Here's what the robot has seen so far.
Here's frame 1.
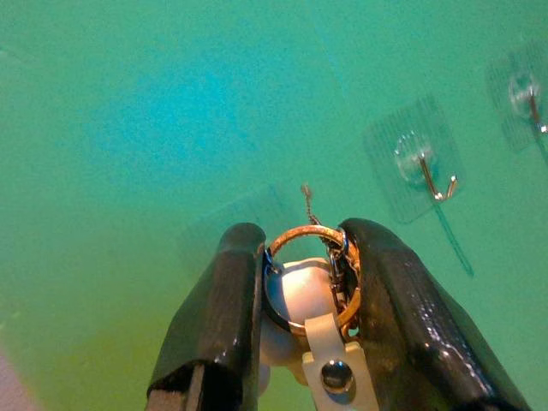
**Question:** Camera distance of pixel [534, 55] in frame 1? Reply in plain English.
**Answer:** It's 22.1cm away.

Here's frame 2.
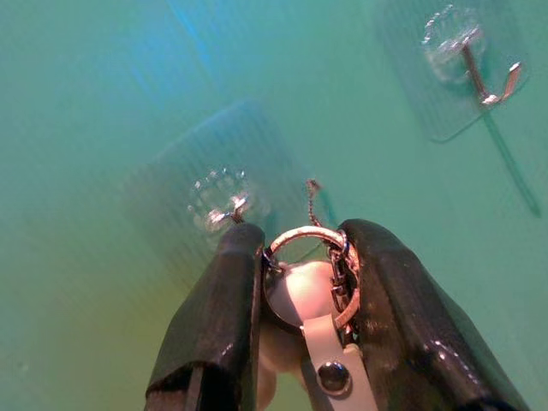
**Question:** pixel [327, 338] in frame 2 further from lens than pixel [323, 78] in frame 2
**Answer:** No

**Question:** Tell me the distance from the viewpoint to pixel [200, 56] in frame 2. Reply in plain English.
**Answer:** It's 11.9cm away.

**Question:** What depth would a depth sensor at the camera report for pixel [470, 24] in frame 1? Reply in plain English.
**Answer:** Somewhere near 20.8cm.

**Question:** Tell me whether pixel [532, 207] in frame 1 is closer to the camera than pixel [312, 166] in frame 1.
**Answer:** No

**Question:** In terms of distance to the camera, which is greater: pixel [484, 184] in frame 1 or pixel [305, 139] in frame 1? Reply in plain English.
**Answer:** The farther one is pixel [484, 184] in frame 1.

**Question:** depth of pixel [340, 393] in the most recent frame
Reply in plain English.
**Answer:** It's about 7.7cm away.

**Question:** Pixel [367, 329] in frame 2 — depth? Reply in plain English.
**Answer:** Around 7.6cm.

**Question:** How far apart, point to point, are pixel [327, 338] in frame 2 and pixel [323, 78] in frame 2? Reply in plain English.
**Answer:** Just about 9.1cm.

